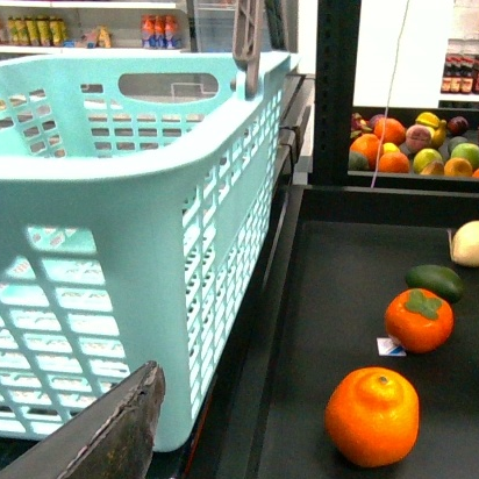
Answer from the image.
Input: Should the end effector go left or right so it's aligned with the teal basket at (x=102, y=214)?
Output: left
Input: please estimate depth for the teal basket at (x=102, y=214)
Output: about 16.6 centimeters
